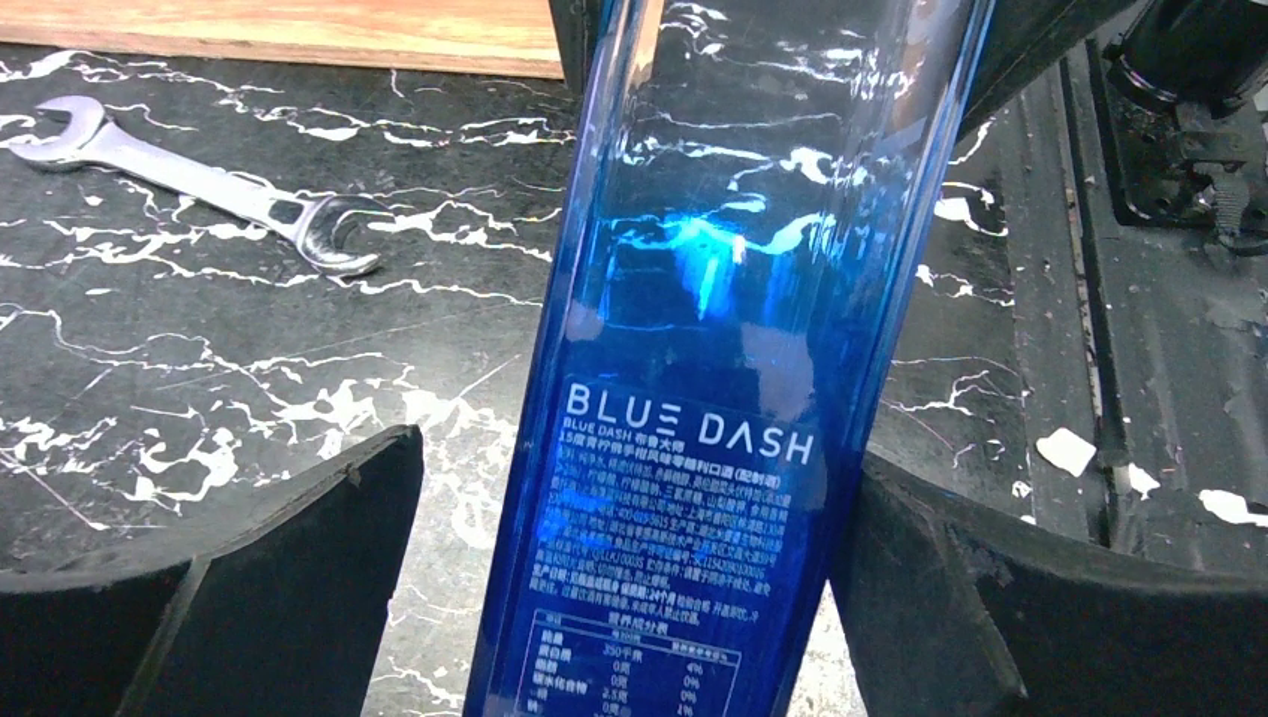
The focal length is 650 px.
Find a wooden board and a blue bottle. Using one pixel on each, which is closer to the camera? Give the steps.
Wooden board: at (450, 36), depth ≈ 35.2 cm
Blue bottle: at (772, 115), depth ≈ 9.9 cm
Compare the depths: 9.9 < 35.2
Closer to the camera: blue bottle
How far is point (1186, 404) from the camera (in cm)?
26.1
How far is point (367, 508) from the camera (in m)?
0.118
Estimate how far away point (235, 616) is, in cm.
7.8
